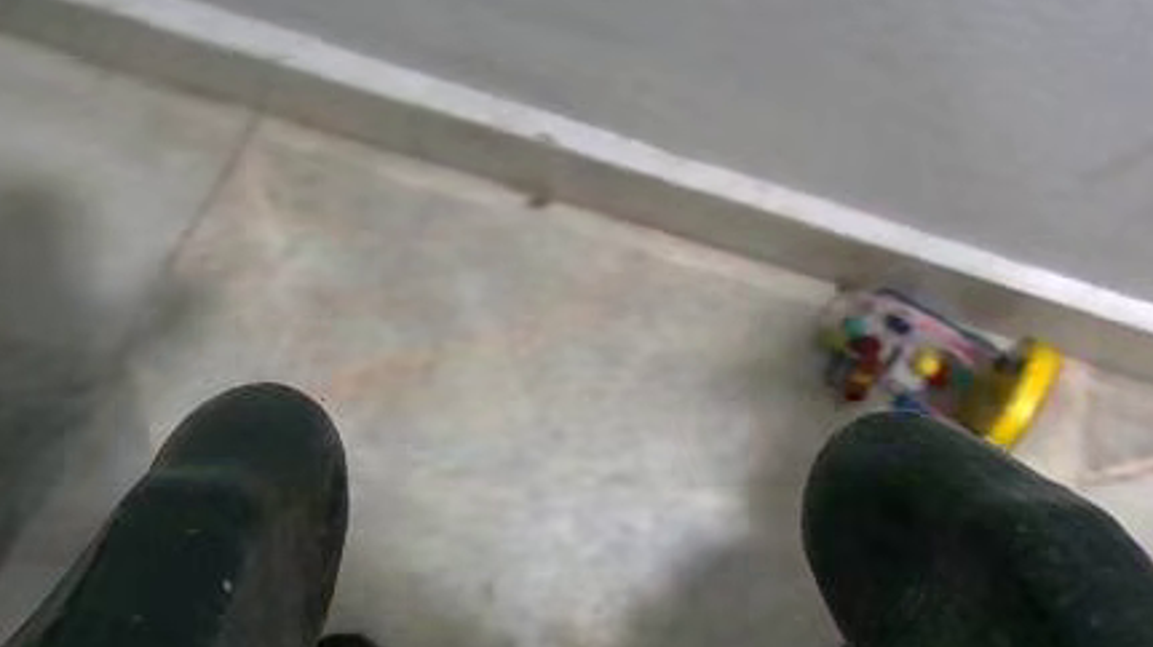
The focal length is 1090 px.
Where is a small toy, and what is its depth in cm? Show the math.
Pixel: (894, 346)
Edge pixels: (822, 329), (1042, 403)
Size in the image = sqrt((1042 - 822)**2 + (403 - 329)**2) = 232 px
Physical size ~ 13.3 cm
Depth = focal length * physical size / size in the image = 1090 * 13.3 / 232 = 62.5 cm
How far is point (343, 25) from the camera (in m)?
0.550
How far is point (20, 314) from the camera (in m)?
0.632
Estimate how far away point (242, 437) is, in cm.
8.7
